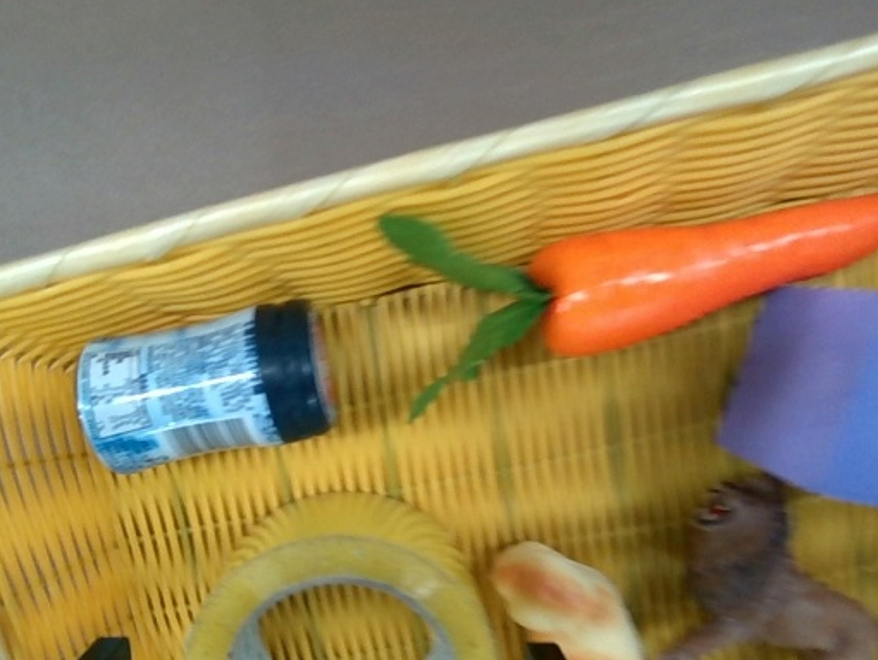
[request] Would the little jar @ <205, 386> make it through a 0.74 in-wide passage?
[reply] No
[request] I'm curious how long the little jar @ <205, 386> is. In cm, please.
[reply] Somewhere around 8.2 cm.
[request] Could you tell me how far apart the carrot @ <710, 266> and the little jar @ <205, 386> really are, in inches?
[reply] Looks like 6.7 in.
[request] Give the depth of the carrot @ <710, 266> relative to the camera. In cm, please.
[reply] Maybe 21.9 cm.
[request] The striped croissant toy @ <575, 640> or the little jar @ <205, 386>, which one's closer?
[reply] I'd say the little jar.
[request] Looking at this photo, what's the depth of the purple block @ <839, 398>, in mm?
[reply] The depth is 197 mm.
